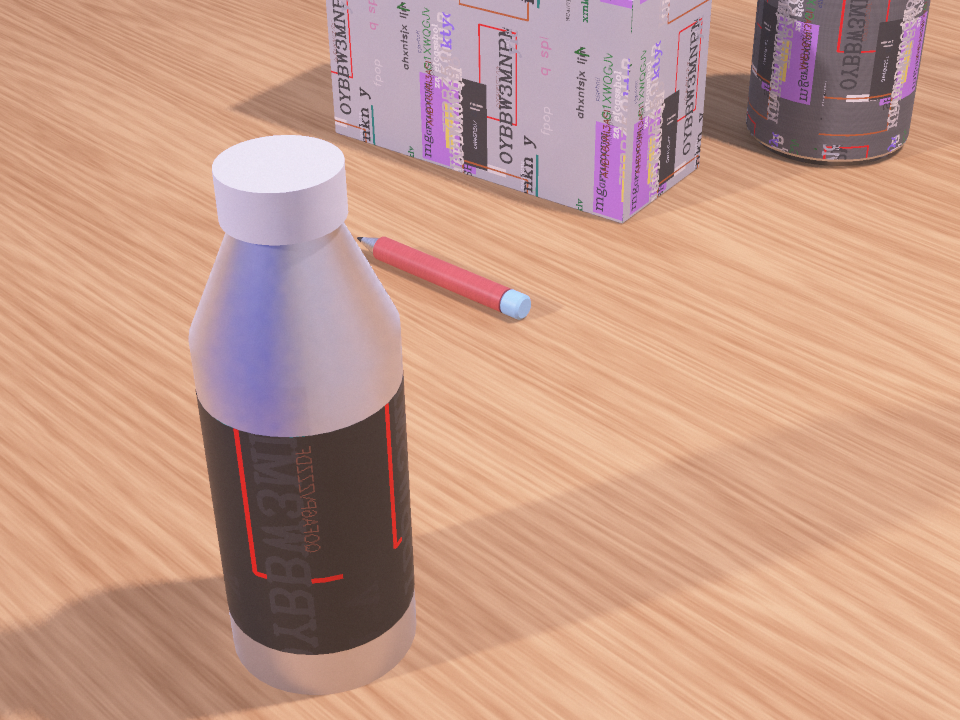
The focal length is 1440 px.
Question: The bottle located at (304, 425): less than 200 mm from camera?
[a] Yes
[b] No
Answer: b

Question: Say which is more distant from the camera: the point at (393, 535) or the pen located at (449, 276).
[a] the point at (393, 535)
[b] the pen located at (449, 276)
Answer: b

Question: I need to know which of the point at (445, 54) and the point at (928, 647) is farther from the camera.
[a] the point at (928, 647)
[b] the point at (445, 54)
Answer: b

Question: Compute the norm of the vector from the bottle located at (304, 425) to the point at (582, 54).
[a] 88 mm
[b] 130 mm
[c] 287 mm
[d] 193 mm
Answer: c

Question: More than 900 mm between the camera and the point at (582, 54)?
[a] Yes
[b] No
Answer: b

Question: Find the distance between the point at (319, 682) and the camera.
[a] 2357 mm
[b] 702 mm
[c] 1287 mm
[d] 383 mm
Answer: d

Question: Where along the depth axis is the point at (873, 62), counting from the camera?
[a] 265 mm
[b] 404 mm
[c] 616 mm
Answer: c

